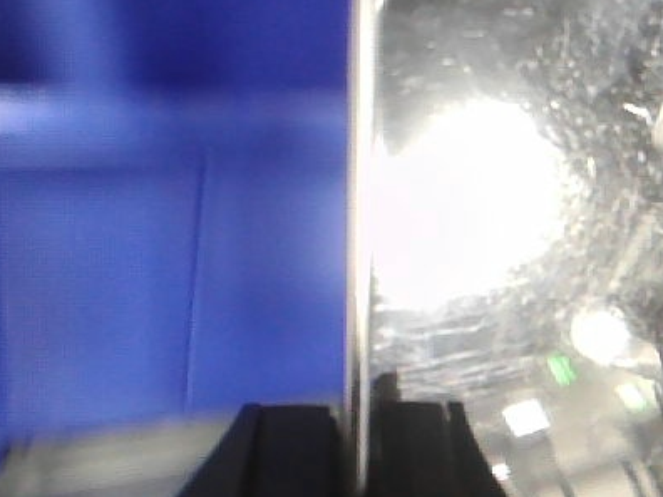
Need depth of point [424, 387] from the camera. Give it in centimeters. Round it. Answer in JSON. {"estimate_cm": 16}
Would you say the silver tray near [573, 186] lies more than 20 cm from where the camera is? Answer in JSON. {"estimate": false}
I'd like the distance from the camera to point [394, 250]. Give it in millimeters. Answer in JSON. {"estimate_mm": 154}
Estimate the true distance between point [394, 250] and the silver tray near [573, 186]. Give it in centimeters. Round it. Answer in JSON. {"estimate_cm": 4}
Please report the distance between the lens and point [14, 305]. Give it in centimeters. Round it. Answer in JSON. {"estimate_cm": 32}
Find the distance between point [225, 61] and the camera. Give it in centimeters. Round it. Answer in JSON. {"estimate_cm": 64}
